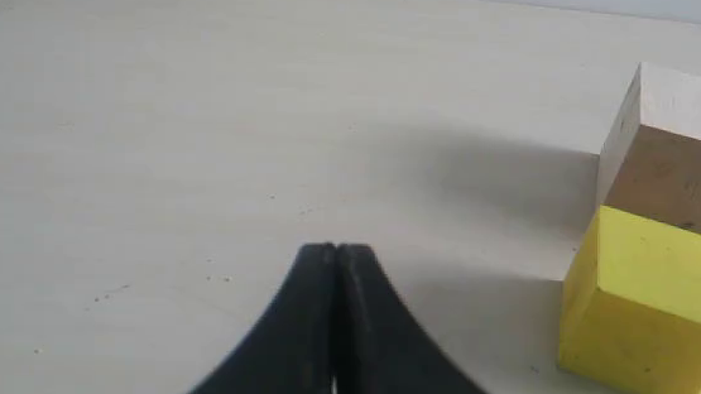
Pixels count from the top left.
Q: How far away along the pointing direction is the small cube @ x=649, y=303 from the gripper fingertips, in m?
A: 0.122 m
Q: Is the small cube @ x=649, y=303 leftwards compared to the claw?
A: no
